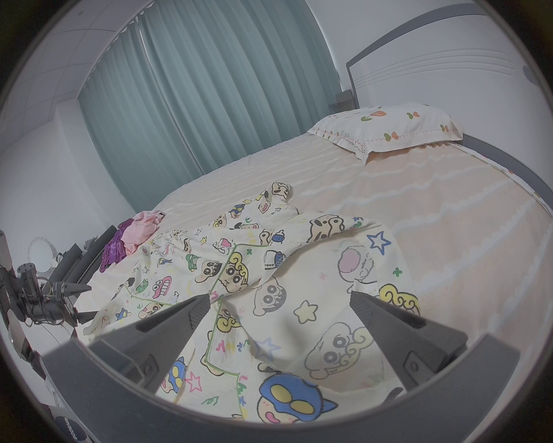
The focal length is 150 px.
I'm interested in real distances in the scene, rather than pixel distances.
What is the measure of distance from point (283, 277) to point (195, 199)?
2.126 feet

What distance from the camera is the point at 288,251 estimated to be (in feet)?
0.53

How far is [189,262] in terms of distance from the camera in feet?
0.80

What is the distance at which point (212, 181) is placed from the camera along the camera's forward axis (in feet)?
2.73

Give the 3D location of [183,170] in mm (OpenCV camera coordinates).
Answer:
(-1117, -613, 1552)

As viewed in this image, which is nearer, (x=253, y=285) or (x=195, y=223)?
(x=253, y=285)

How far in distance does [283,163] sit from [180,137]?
148.7 cm

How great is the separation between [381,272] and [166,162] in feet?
7.01

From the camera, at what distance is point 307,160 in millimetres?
473

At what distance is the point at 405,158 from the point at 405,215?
0.23 metres

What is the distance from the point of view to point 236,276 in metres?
0.17

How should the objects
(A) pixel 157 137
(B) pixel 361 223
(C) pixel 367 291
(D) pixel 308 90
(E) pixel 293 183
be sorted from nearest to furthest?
(C) pixel 367 291, (B) pixel 361 223, (E) pixel 293 183, (D) pixel 308 90, (A) pixel 157 137

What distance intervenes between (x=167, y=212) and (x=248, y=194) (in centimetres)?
61.6

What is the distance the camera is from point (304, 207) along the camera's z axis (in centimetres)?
26.0

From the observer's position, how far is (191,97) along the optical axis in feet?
3.52

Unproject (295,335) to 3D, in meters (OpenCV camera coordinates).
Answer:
(0.017, 0.100, 0.111)

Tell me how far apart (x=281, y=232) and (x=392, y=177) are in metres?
0.24

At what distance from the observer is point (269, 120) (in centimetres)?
125.2

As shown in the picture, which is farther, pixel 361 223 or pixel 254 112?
pixel 254 112

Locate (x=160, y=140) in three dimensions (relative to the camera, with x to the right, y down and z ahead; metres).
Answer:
(-1.349, -0.940, 1.315)

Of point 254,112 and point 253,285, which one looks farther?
point 254,112

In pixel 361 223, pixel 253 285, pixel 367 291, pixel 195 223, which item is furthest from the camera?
pixel 195 223

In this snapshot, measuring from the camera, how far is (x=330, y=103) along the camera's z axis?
3.806ft
